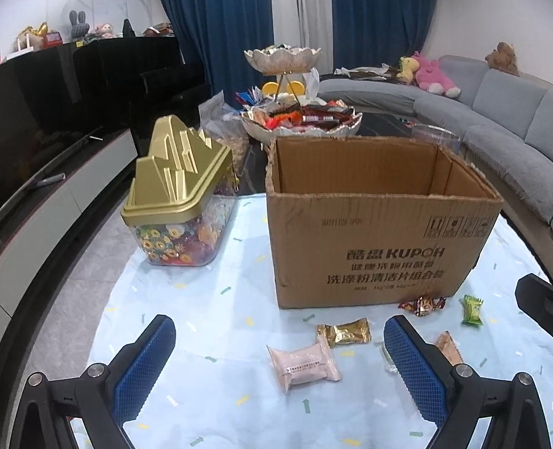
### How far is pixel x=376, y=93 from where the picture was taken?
about 63.6 inches

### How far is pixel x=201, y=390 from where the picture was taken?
about 8.2 inches

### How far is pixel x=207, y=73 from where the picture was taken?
about 87.9 inches

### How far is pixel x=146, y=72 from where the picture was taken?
about 50.3 inches

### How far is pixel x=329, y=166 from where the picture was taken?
about 12.6 inches

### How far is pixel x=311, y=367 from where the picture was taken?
about 8.0 inches

